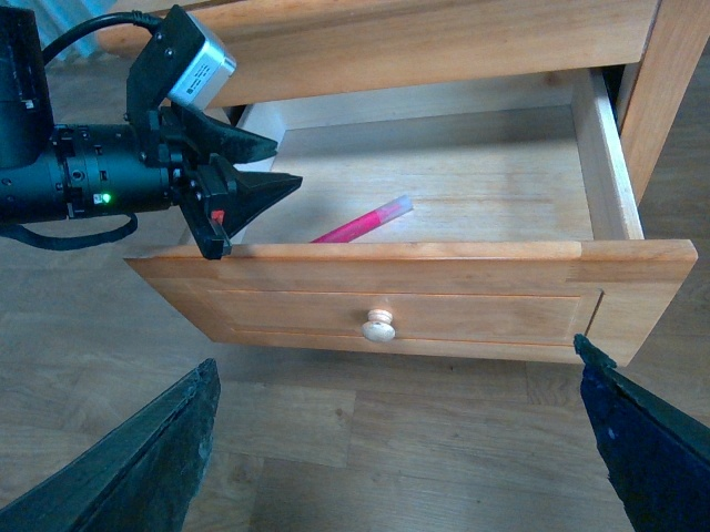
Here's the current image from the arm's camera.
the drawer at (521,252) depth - 251 mm
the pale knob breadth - 21 mm
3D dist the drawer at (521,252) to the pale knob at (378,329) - 113 mm
